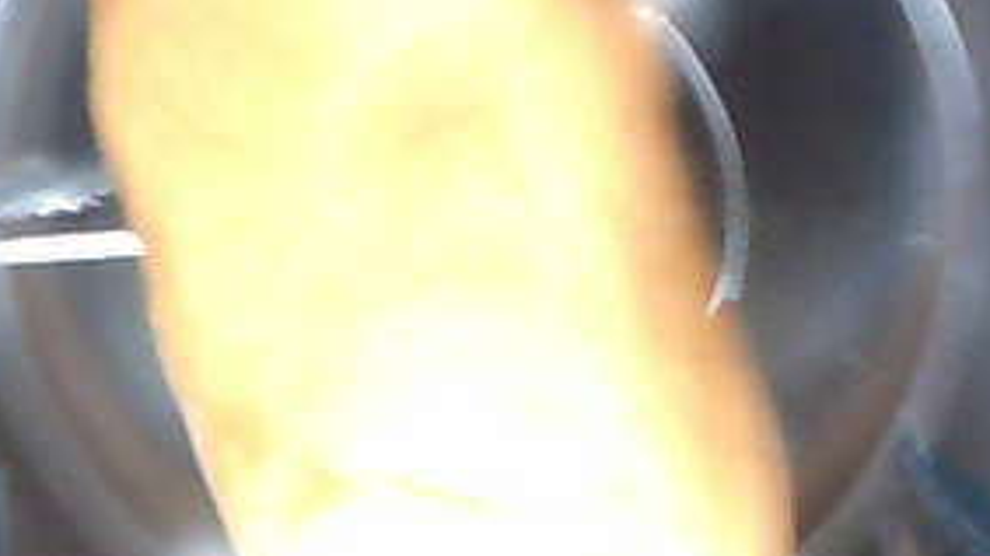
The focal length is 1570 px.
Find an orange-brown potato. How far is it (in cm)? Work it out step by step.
Pixel: (421, 232)
Edge pixels: (157, 352), (692, 187)
Apparent size = √((692 - 157)² + (352 - 187)²) = 560 px
Real size ≈ 4.7 cm
Distance = focal length · real size / apparent size = 1570 · 4.7 / 560 = 13.2 cm
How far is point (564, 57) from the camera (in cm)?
12.5
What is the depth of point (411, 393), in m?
0.127
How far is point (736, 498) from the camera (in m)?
0.133
